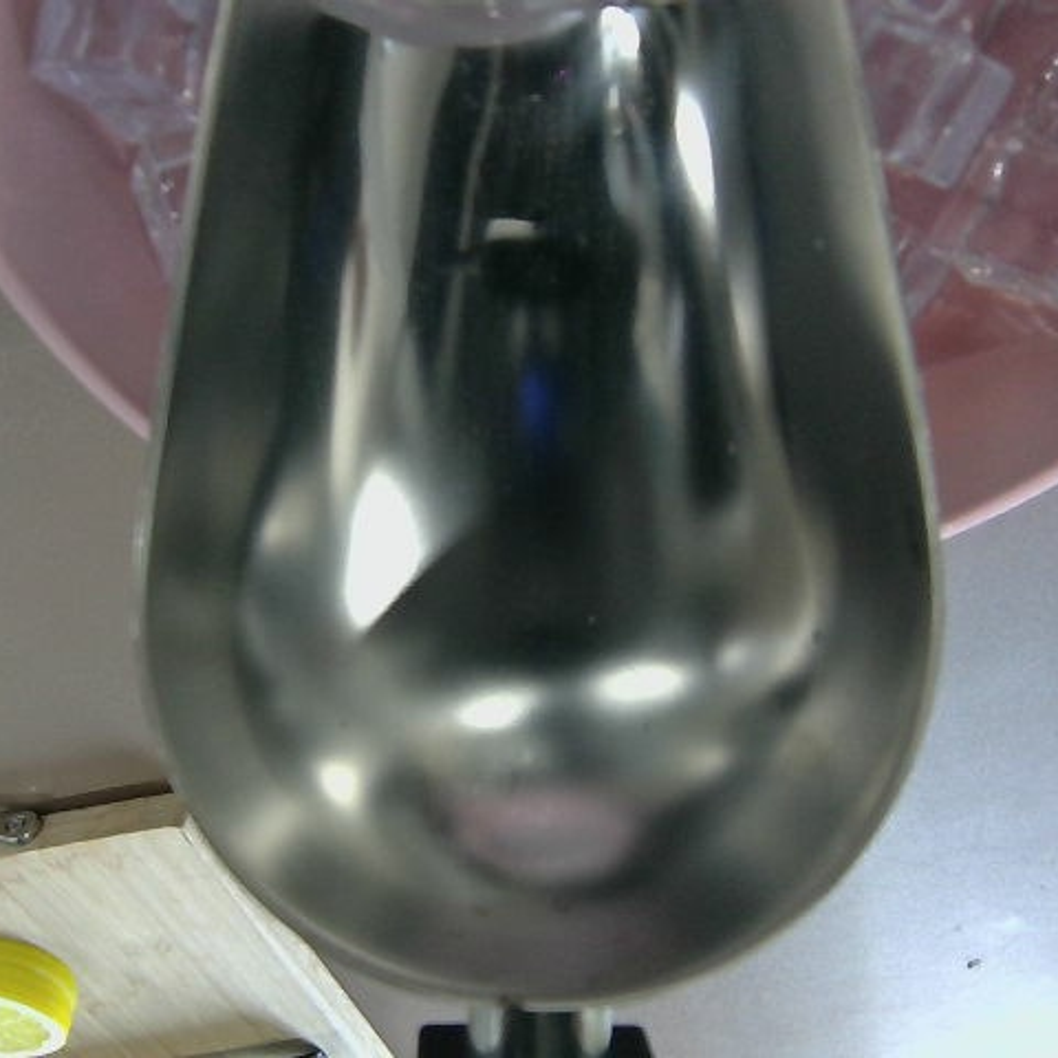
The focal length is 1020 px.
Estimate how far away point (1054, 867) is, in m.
0.40
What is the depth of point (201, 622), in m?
0.14
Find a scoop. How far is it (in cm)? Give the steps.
Position in the image: (541, 622)
Opposite edges: (153, 503), (931, 503)
Apparent size = 931 - 153 = 778 px
Actual size ≈ 10.2 cm
Depth = focal length × actual size / apparent size = 1020 × 10.2 / 778 = 13.4 cm
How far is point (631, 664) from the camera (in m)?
0.14
